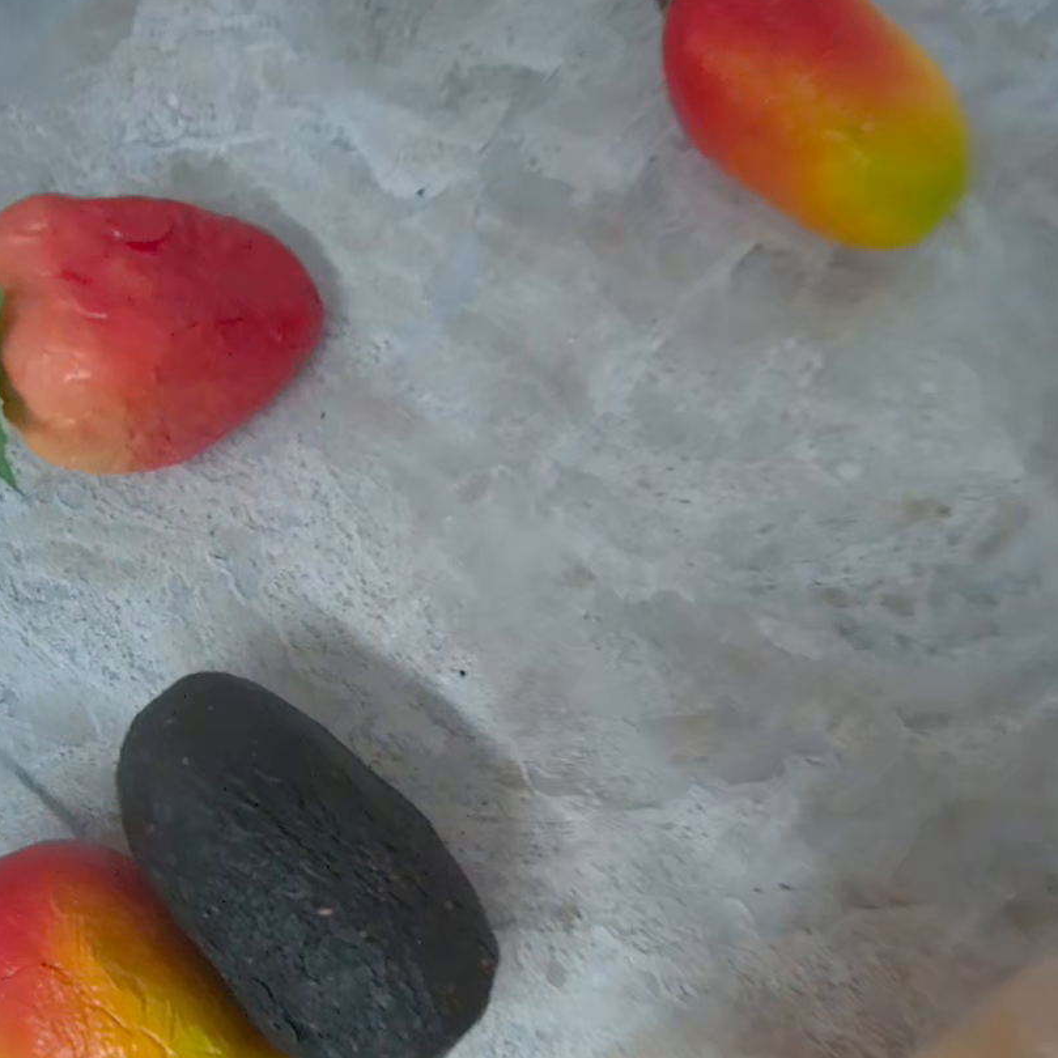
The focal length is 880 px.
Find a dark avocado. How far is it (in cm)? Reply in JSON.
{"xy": [305, 872], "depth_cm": 17.3}
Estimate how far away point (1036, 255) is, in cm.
23.6
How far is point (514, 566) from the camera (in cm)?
22.2
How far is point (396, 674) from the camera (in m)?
0.218
